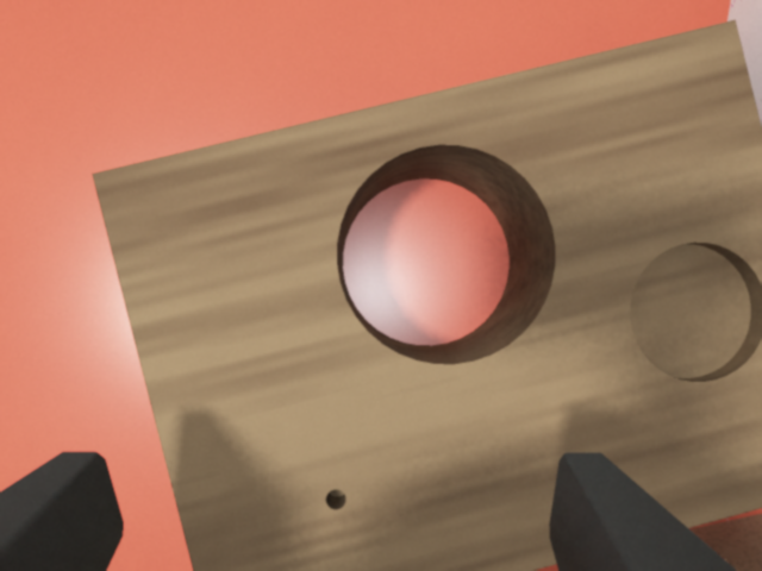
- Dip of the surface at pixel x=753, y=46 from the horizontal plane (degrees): 89°
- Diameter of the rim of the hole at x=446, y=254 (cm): 4.6 cm
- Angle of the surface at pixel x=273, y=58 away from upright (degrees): 90°
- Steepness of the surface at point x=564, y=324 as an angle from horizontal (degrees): 0°
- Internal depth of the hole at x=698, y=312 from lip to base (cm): 0.5 cm
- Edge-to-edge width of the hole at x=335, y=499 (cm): 0.4 cm
